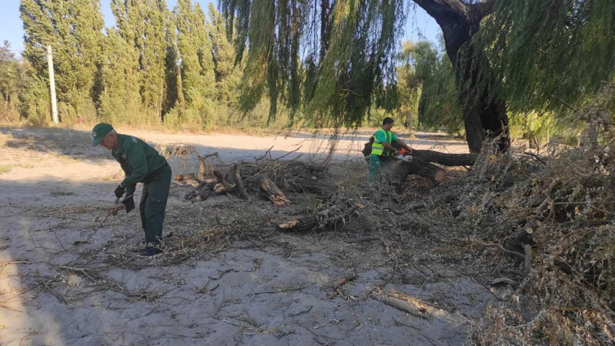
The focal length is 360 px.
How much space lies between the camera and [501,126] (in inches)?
279

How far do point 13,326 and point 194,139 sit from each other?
16064mm

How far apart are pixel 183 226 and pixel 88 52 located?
19.9 meters

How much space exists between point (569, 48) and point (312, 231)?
14.9ft

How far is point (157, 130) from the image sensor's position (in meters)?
20.9

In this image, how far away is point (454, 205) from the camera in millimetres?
5199

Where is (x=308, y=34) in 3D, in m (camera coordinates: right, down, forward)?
(0.02, -2.53, 6.54)

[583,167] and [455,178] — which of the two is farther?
[455,178]

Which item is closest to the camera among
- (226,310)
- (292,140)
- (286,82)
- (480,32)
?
(226,310)

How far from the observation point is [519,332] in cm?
217

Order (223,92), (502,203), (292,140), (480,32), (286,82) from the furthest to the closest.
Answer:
(223,92)
(292,140)
(286,82)
(480,32)
(502,203)

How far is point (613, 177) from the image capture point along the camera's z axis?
2877 millimetres

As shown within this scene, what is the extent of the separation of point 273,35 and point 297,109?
1.46m

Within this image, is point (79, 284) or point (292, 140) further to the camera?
point (292, 140)

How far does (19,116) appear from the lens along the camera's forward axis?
19.8 m

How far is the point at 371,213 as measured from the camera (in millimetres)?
4898

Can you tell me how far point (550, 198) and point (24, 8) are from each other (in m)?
24.7

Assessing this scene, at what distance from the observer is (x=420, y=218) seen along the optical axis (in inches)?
191

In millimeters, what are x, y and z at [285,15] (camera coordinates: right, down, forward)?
(-398, -2794, 6363)

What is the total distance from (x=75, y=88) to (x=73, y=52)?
6.25 feet

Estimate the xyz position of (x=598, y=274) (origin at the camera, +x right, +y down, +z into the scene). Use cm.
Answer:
(218, 76, 268)

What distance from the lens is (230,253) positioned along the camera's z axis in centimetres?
401
